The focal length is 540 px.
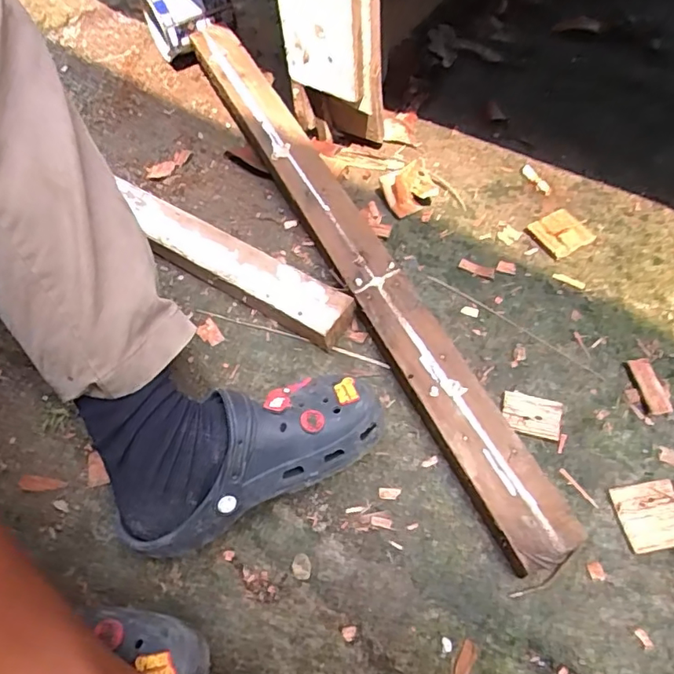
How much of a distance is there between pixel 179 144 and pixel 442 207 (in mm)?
421

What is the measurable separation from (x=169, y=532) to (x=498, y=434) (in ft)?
1.005

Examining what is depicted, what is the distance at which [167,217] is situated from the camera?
0.676 m

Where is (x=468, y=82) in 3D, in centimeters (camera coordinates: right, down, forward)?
(21.0, -40.5, 85.5)

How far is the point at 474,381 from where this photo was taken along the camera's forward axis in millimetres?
530

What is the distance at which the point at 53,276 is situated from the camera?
1.357 ft

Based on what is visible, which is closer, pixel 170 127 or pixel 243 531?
pixel 243 531

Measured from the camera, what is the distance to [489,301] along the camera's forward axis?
633 millimetres

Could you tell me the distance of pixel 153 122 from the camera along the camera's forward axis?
86.2cm

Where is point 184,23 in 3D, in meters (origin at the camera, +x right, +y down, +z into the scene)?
(-0.244, -0.504, 0.863)

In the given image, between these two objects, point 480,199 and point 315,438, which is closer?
point 315,438

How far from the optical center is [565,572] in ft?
1.580

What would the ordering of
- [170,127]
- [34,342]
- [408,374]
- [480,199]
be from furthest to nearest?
[170,127] → [480,199] → [408,374] → [34,342]

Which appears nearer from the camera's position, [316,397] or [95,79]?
[316,397]

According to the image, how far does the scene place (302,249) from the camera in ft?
2.270

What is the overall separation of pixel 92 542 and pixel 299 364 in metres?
0.266

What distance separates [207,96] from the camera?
0.904 meters

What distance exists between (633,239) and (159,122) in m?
0.715

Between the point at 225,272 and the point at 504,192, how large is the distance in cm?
38.5

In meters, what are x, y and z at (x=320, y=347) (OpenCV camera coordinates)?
(-0.019, 0.012, 0.604)

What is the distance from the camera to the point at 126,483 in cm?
44.7

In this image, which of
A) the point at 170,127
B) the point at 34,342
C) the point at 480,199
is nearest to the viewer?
the point at 34,342

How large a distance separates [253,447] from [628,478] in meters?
0.361
